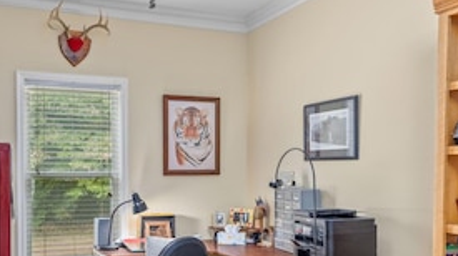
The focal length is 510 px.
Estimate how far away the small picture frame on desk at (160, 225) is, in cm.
428.9
